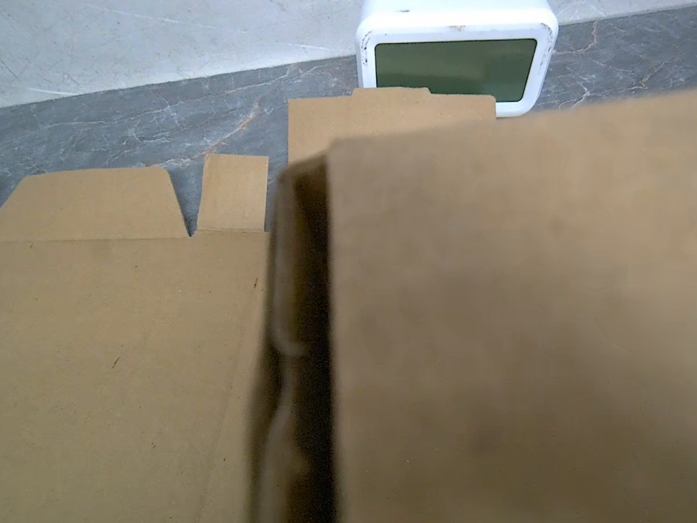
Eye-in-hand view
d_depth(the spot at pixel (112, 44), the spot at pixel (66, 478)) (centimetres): 19.0
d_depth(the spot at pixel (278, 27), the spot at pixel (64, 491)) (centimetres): 19.3
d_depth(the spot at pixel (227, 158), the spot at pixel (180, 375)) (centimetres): 5.2
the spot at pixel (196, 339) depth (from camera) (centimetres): 22.2
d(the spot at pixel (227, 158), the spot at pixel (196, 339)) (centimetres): 11.2
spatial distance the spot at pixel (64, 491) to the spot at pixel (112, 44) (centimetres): 36.4
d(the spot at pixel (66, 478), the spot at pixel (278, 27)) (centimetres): 36.9
